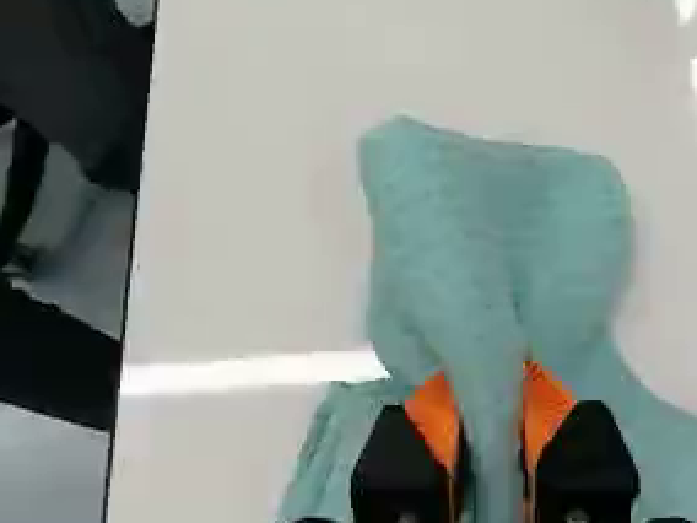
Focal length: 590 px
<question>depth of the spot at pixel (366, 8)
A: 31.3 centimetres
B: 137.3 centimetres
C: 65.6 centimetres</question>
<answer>A</answer>
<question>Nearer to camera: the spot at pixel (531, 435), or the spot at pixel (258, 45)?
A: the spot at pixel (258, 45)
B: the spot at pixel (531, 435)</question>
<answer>B</answer>
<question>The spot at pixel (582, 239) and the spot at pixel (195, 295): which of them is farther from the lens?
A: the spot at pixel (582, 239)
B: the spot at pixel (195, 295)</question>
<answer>B</answer>
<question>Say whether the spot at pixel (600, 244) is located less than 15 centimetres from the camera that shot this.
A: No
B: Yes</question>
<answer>A</answer>
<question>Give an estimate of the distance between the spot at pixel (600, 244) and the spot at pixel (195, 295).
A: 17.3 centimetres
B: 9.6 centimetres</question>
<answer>A</answer>
